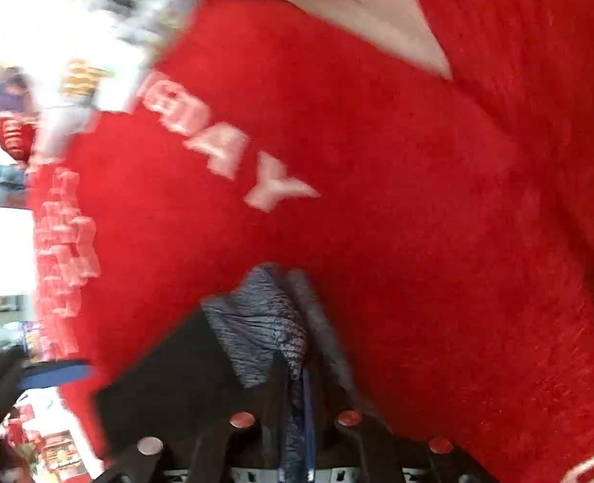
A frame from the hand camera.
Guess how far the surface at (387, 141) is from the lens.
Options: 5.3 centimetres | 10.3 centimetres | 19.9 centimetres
10.3 centimetres
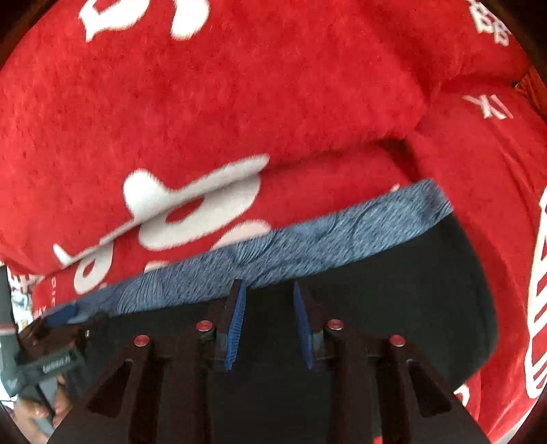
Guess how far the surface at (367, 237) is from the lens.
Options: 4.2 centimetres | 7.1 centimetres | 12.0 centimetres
12.0 centimetres
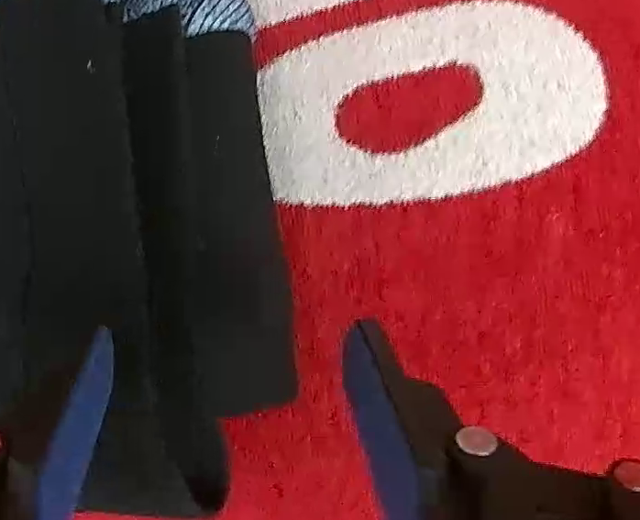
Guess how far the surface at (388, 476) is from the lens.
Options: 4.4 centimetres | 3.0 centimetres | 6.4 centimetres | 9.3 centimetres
9.3 centimetres
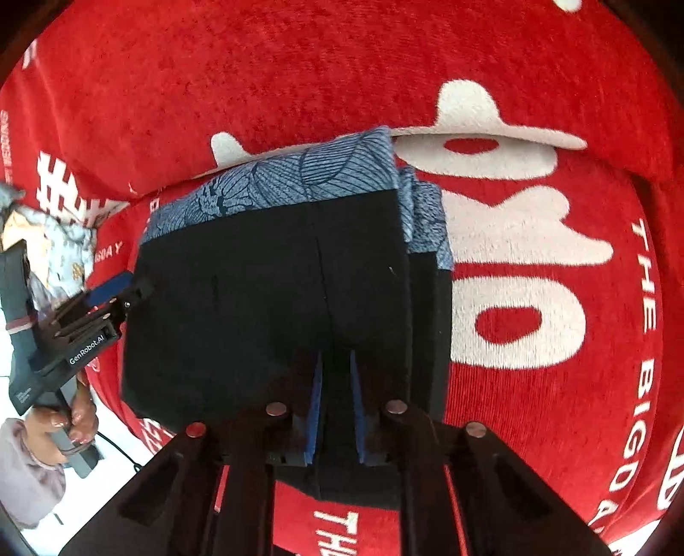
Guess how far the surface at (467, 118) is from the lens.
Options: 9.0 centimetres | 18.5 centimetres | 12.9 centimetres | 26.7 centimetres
12.9 centimetres
